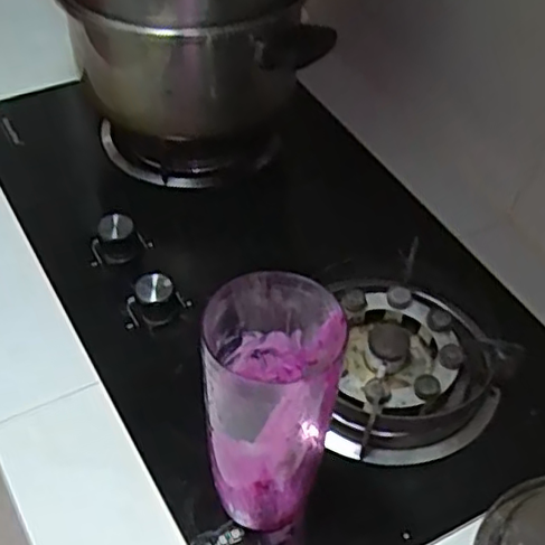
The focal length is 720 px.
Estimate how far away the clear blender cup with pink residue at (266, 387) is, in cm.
50.0
